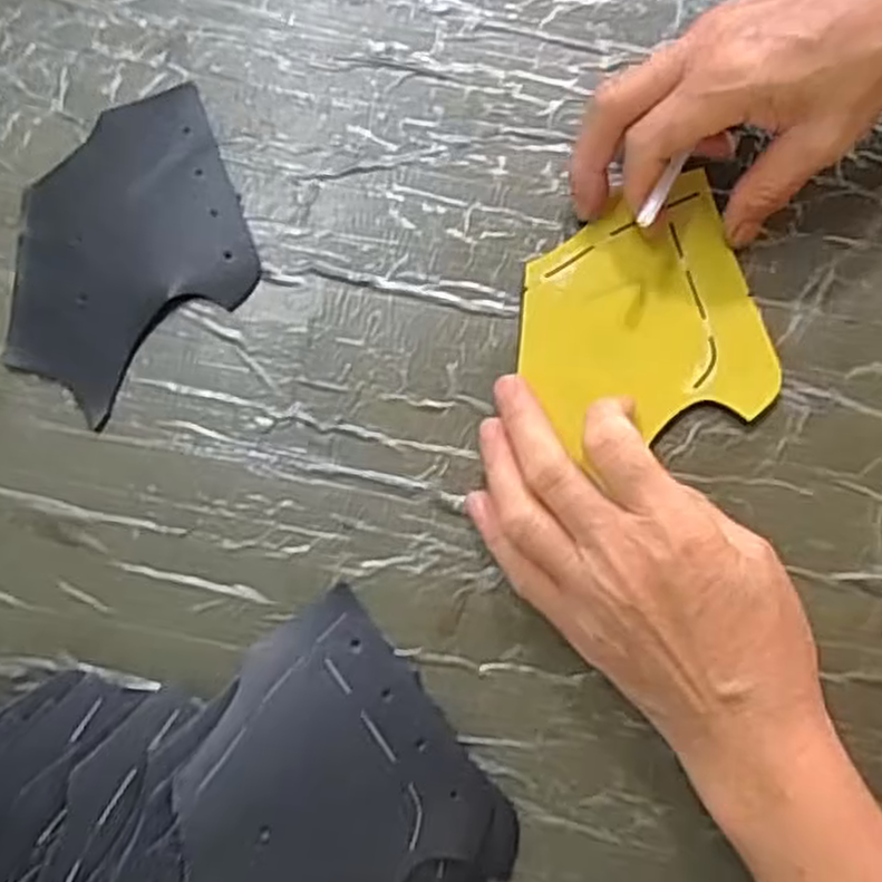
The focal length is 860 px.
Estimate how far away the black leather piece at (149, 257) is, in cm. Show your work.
Edges: (4, 363), (226, 166)
Physical size ≈ 12.9 cm
Size in the image = sqrt((226 - 4)^2 + (363 - 166)^2) = 297 px
Distance from the camera = focal length * physical size / size in the image = 860 * 12.9 / 297 = 37.4 cm
